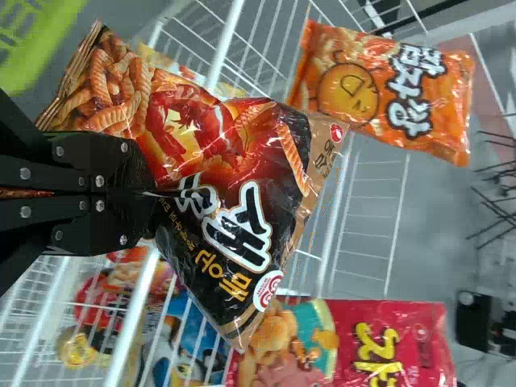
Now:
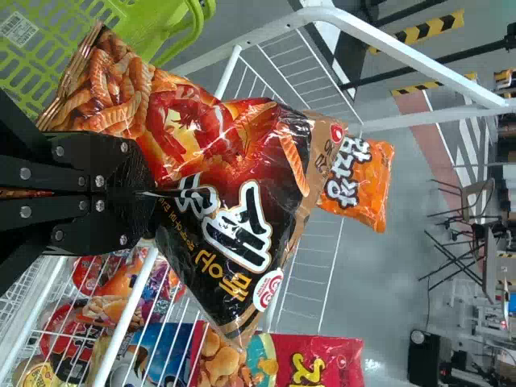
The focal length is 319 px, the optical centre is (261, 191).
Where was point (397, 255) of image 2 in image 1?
[442, 214]
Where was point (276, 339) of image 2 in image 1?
[332, 305]
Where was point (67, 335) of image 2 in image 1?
[97, 306]
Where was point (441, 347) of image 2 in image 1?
[492, 307]
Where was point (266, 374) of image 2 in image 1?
[324, 349]
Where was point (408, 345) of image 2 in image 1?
[455, 306]
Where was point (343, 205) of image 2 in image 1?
[412, 134]
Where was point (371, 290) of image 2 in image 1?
[414, 251]
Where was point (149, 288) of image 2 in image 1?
hidden
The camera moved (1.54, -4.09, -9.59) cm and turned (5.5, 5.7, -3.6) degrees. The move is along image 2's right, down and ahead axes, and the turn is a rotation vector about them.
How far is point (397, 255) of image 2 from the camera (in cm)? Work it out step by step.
In image 1: (442, 214)
Lens distortion: small
Without the rotation = (442, 214) rotated by (-5.5, -5.7, 3.6) degrees = (402, 253)
Shift in x = 402 - 397 = 5 px, too small to triangulate
Depth by eye ≈ 351.4 cm
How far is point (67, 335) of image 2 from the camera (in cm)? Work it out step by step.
In image 1: (97, 306)
Lens distortion: small
Without the rotation = (97, 306) rotated by (-5.5, -5.7, 3.6) degrees = (38, 338)
Shift in x = 38 - 67 = -29 px
Pixels from centre = 38 - 261 = -223 px
Depth = (focal length · move right - pixels from centre · move ahead) / shift = (319 · 1.54 - (-223) · (-9.59)) / (-29) = (491.26 - 2138.57) / (-29) = -1647.31 / (-29) = 56.8 cm
